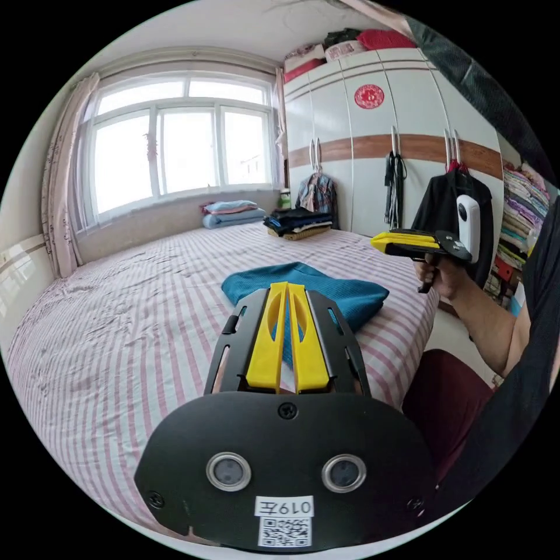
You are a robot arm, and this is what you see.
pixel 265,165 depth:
2.46 meters
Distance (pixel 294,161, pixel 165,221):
1.92 meters
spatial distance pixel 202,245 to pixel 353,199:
1.58 meters
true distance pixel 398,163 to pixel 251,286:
1.67 meters
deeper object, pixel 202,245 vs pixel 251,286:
pixel 202,245
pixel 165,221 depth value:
1.58 meters
